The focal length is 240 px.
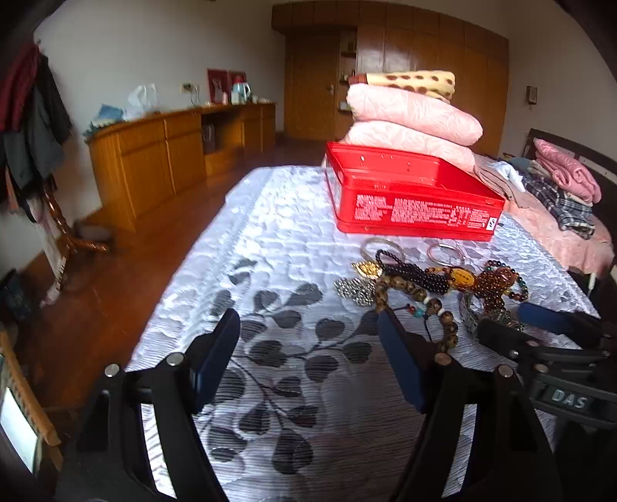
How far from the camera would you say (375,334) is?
0.525ft

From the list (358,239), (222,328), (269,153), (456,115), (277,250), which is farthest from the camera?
(269,153)

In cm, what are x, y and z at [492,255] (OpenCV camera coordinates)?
(25.0, 0.2, 25.5)

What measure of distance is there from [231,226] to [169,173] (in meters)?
1.50

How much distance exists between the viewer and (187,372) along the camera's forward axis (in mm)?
66

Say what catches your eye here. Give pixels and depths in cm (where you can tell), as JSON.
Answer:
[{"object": "red plastic box", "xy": [408, 197], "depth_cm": 24.7}, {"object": "wooden sideboard", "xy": [174, 155], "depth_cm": 136.2}, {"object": "large-bead bracelet", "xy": [418, 296]}, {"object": "wooden floor", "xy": [96, 301]}]

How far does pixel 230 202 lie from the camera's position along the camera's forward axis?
0.34 metres

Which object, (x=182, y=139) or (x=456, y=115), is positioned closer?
(x=456, y=115)

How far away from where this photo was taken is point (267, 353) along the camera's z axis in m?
0.14

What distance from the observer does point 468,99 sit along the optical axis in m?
2.30

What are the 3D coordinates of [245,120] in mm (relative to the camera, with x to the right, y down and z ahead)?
(-654, -1344, 2072)

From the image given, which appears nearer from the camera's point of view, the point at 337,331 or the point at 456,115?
the point at 337,331

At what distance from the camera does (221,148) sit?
1.93m

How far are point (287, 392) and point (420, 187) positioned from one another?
23.8 cm

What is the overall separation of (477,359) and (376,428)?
9.8 cm

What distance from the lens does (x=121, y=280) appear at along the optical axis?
2.889 ft

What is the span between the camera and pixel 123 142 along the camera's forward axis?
937mm

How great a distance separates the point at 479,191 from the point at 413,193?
0.18 metres
